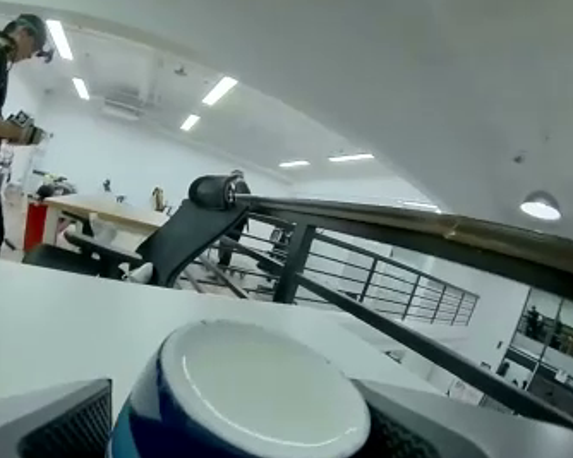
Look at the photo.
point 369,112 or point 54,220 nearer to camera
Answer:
Point 54,220, it seems.
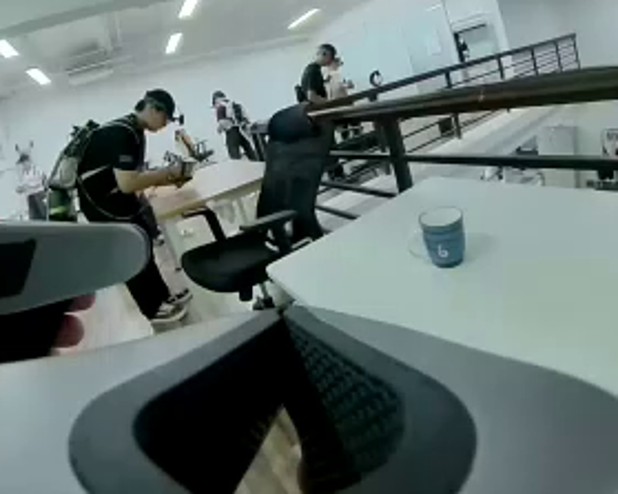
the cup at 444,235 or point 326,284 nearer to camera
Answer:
The cup at 444,235, it seems.
